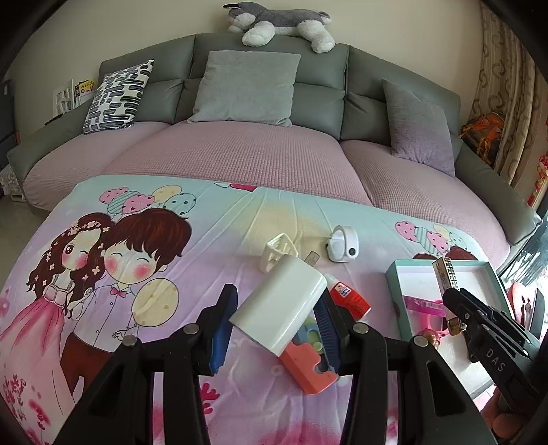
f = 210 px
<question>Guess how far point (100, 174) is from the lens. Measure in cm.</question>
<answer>44.1 centimetres from the camera.</answer>
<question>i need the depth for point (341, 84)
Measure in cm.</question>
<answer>It's 78.6 centimetres away.</answer>
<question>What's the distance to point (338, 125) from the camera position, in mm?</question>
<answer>About 833 millimetres.</answer>
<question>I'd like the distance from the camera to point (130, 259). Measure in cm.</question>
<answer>About 24.0 centimetres.</answer>
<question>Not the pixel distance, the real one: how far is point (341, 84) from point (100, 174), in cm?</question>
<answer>106.3 centimetres</answer>
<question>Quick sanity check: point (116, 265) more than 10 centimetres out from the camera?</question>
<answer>yes</answer>
